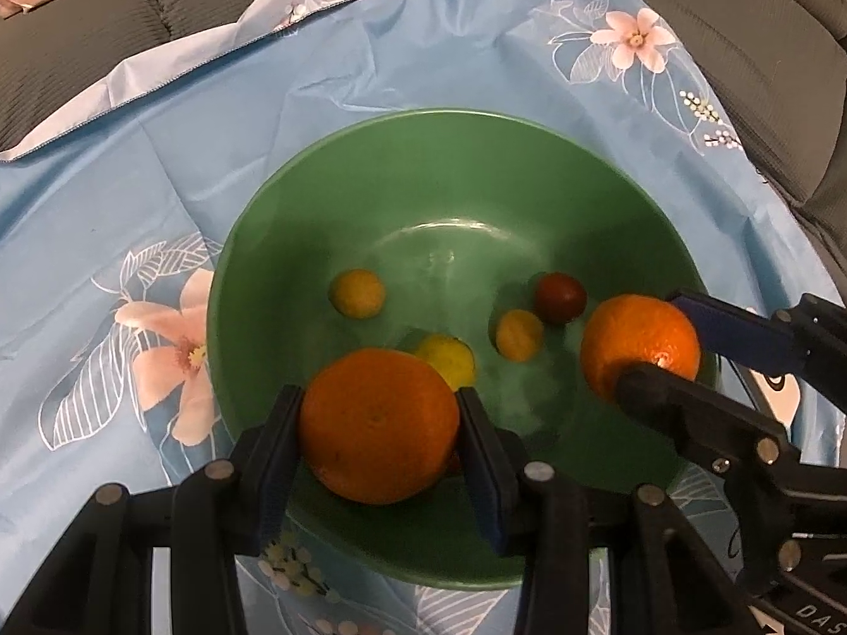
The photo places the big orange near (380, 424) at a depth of 9.0 cm.
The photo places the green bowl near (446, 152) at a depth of 19.5 cm.
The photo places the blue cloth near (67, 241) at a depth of 24.3 cm.
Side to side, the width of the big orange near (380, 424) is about 4.1 cm.
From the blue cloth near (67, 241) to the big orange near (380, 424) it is 31.7 cm.
